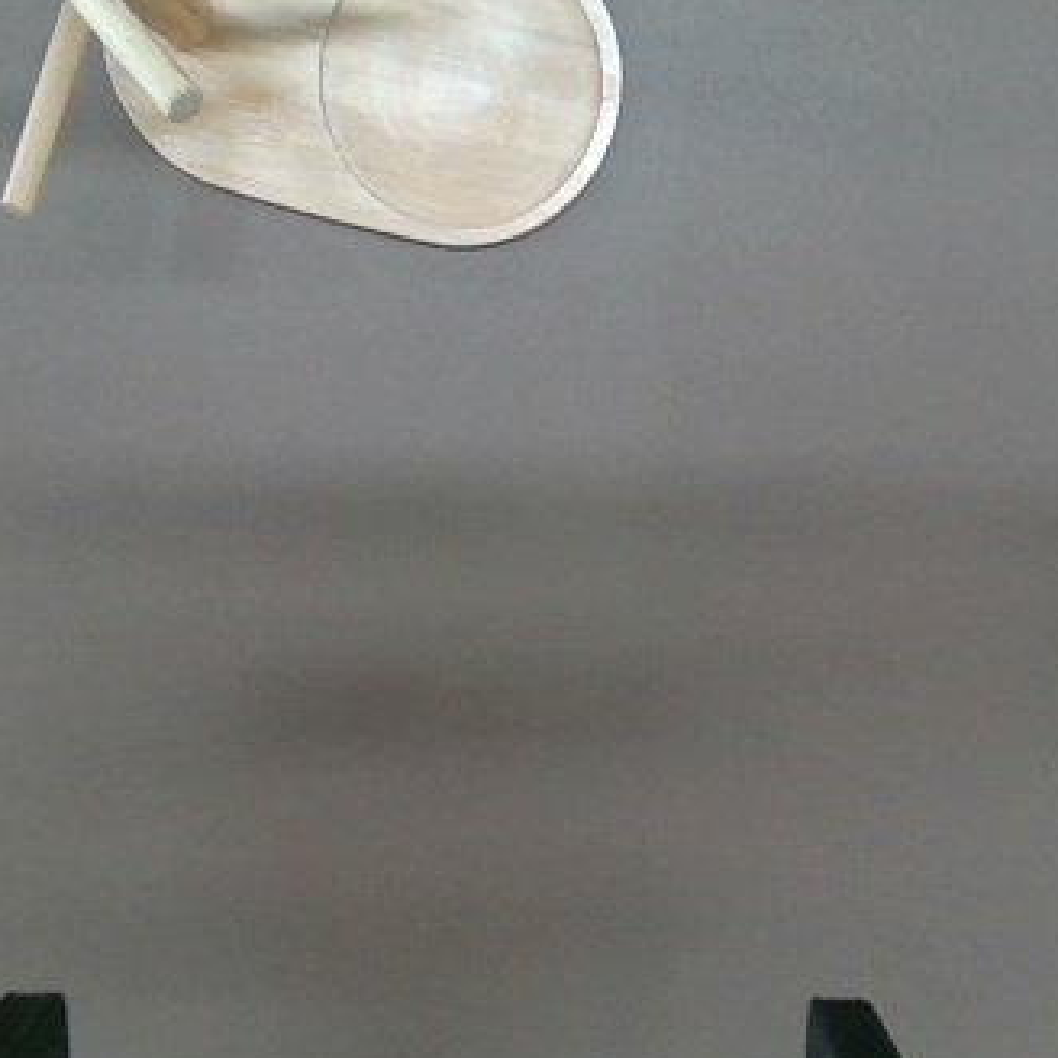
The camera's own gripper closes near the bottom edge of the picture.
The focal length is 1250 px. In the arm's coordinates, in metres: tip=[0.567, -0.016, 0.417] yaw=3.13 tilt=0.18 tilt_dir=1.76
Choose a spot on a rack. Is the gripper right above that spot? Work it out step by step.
Rack: pixel (414, 66)
Spot straight below the gripper: (465, 442)
Offset right in the image ≈ -0.017 m
Offset up in the image ≈ 0.162 m
Image right, in the arm's axes = (cos(yaw), sin(yaw)) = (cos(3.13), sin(3.13)) = (-1.000, 0.012)
Image up, in the arm's axes = (-sin(yaw), cos(yaw)) = (-0.012, -1.000)
Move = offset right × image right + offset up × image up = -0.017 × (-1.000, 0.012) + 0.162 × (-0.012, -1.000) = (0.015, -0.162) m
Goal = tip + move = (0.567, -0.016) + (0.015, -0.162) = (0.582, -0.178) m
Distance to move = √(0.015² + (-0.162)²) = 0.163 m
Lined up (within 0.02 m)? 0.163 ≥ 0.02, so no
